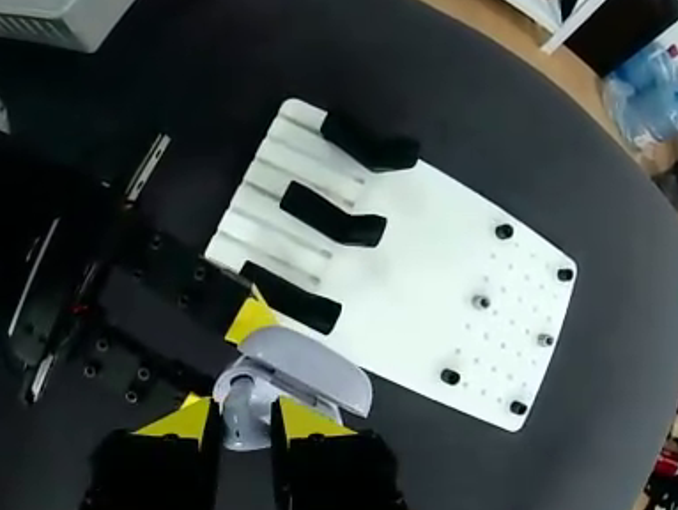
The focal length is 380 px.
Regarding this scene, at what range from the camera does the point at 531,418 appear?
283mm

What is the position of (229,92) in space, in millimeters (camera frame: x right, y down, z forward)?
(-81, -129, 267)

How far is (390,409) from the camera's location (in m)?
0.261

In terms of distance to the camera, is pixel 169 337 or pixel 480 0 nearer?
pixel 169 337

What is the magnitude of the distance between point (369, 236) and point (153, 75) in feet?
0.716

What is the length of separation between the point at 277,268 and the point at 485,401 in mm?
197

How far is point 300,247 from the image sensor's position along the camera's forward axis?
256mm

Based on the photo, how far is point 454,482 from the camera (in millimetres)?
265

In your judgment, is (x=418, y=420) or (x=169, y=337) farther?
(x=418, y=420)

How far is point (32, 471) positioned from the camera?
19.8 centimetres

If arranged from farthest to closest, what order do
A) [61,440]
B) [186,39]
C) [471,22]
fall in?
[471,22] → [186,39] → [61,440]

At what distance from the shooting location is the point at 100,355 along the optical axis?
121 millimetres

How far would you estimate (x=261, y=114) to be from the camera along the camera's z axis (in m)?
0.269

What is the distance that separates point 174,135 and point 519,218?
11.42 inches

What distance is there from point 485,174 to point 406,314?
138 mm

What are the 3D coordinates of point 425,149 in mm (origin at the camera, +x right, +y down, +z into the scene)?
(72, -84, 290)

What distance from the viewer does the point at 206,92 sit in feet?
0.863
